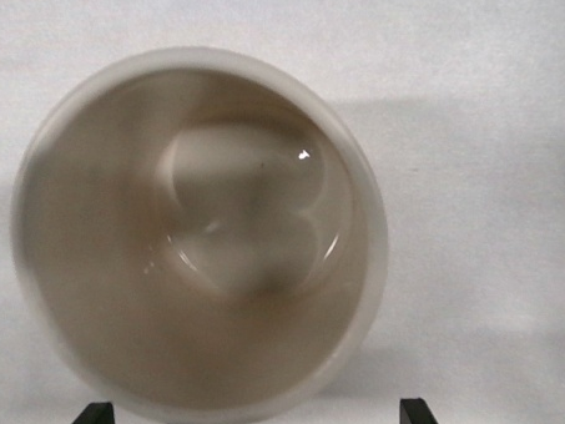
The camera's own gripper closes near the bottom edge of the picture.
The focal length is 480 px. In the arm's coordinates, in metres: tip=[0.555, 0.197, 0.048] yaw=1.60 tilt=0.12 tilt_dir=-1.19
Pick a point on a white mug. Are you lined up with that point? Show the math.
White mug: pixel (202, 236)
Where the gripper would land: (259, 407)
Error right in the picture ≈ -0.028 m
Error up in the picture ≈ 0.052 m
Picture right, in the arm's axes = (cos(yaw), sin(yaw)) = (cos(1.60), sin(1.60)) = (-0.029, 1.000)
Picture up, in the arm's axes = (-sin(yaw), cos(yaw)) = (-1.000, -0.029)
Move = error right × picture right + error up × picture up = -0.028 × (-0.029, 1.000) + 0.052 × (-1.000, -0.029) = (-0.051, -0.030) m
New position = tip + move = (0.555, 0.197) + (-0.051, -0.030) = (0.504, 0.167) m
Length of the move = √((-0.051)² + (-0.030)²) = 0.059 m
Lined up (within 0.02 m)? 0.059 ≥ 0.02, so no
